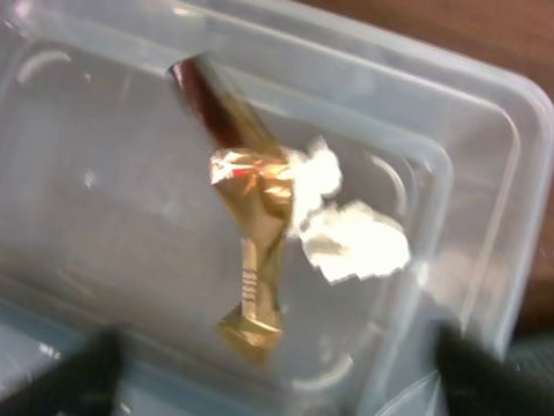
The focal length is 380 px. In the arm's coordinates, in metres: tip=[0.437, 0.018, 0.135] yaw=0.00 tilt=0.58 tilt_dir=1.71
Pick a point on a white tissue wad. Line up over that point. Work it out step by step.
White tissue wad: pixel (351, 240)
Spot straight below the gripper: (299, 291)
Error right in the image ≈ 0.030 m
Error up in the image ≈ 0.031 m
Image right, in the arm's axes = (cos(yaw), sin(yaw)) = (cos(0.00), sin(0.00)) = (1.000, 0.000)
Image up, in the arm's axes = (-sin(yaw), cos(yaw)) = (0.000, 1.000)
Move = error right × image right + error up × image up = 0.030 × (1.000, 0.000) + 0.031 × (0.000, 1.000) = (0.030, 0.031) m
Target = tip + move = (0.437, 0.018) + (0.030, 0.031) = (0.467, 0.049) m
Length of the move = √(0.030² + 0.031²) = 0.043 m
Lined up before moving (within 0.02 m)? 0.043 ≥ 0.02, so no
